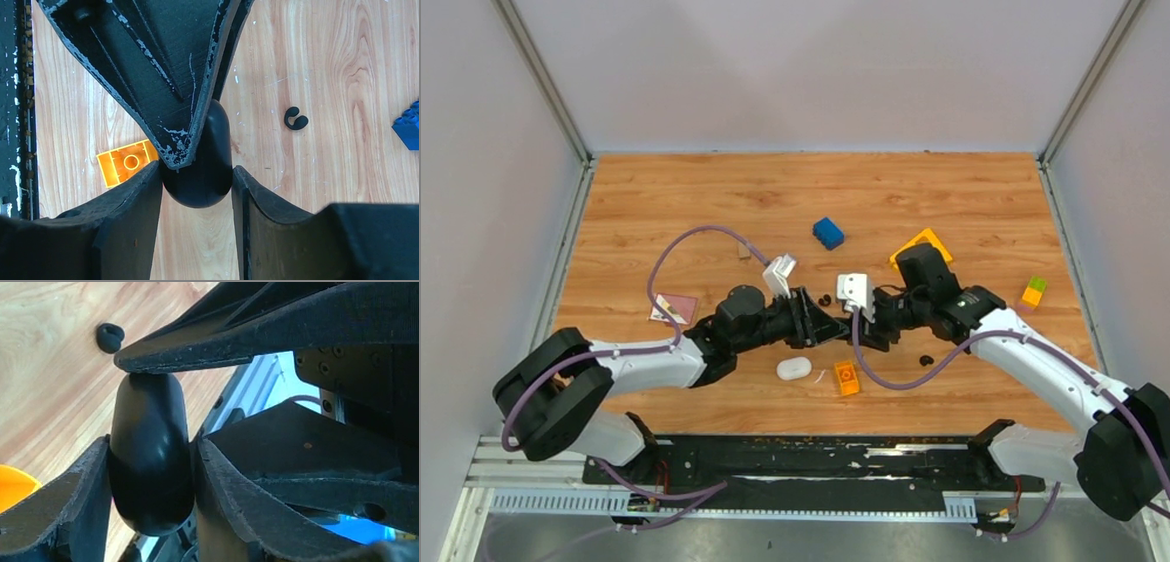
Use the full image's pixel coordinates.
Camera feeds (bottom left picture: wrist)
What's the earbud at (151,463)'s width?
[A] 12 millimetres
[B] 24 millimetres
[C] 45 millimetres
[B]

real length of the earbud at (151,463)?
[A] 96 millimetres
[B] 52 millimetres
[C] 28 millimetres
[B]

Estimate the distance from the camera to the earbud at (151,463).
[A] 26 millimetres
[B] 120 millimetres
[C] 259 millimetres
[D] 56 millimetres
[B]

